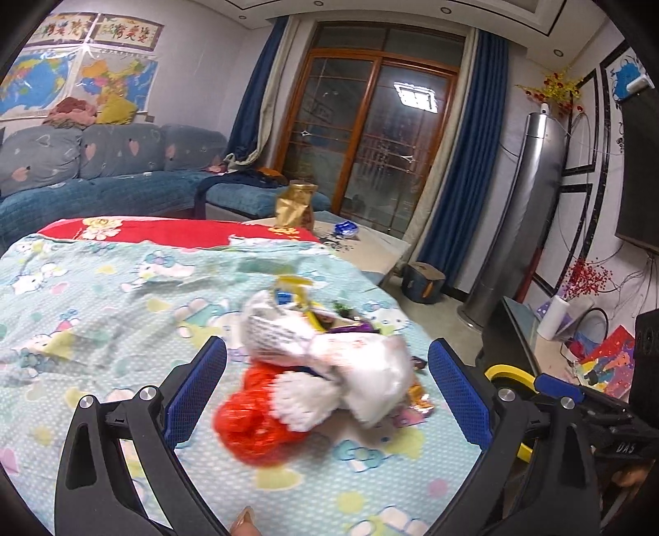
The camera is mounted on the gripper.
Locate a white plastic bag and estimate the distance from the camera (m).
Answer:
x=354, y=363, 0.17 metres
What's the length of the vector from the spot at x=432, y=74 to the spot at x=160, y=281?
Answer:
They're about 2.79 metres apart.
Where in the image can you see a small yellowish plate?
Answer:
I can't answer that: there isn't a small yellowish plate in the photo.
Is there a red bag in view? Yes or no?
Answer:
Yes
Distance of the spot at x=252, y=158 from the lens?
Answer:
2.37 metres, roughly.
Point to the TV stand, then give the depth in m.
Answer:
x=519, y=330, 0.85 metres
